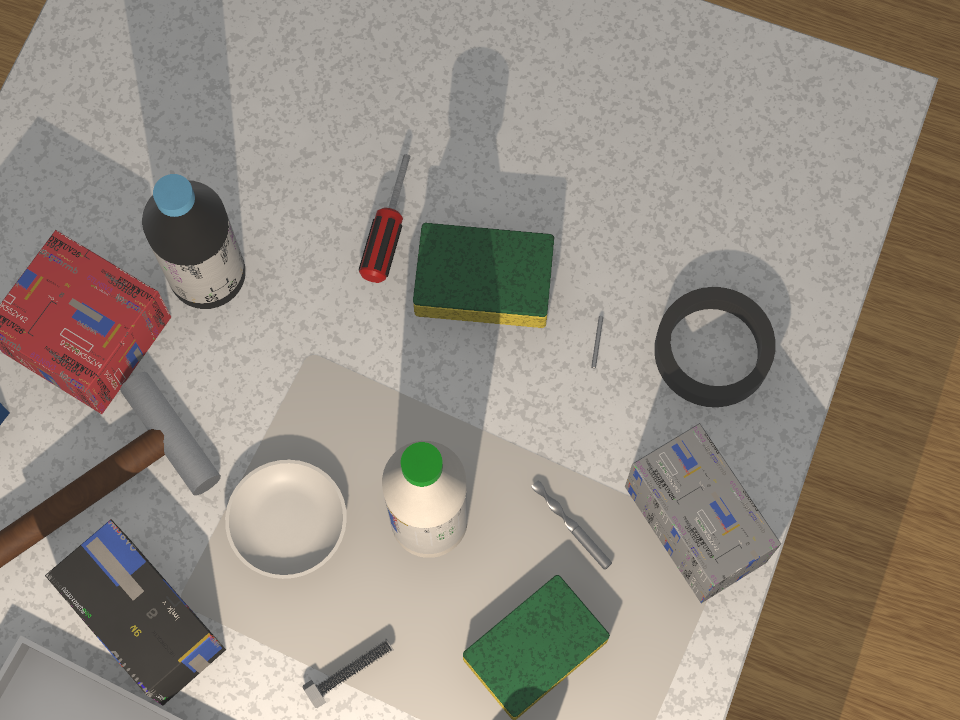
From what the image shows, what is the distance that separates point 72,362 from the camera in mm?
1394

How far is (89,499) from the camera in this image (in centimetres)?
140.7

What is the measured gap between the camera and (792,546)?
7.017ft

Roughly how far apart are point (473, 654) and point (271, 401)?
0.276 meters

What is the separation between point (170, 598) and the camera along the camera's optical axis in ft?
4.350

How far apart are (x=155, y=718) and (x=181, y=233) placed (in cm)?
38.3

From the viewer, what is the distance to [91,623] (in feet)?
4.331

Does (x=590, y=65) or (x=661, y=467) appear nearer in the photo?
(x=661, y=467)

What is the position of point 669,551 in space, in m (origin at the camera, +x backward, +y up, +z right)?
(-1.403, -0.155, 0.153)

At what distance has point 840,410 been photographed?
7.192 feet

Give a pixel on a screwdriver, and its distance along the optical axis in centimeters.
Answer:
(384, 235), 147.2 centimeters

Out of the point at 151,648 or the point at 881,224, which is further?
the point at 881,224

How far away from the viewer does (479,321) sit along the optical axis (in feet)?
4.822

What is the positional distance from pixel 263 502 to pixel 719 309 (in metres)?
0.417

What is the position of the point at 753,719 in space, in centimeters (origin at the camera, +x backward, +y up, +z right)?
(-207.4, -43.0, 32.7)

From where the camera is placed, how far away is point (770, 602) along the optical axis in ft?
6.947

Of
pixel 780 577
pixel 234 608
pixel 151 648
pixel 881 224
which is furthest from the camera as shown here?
pixel 780 577

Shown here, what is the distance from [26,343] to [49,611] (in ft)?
0.712
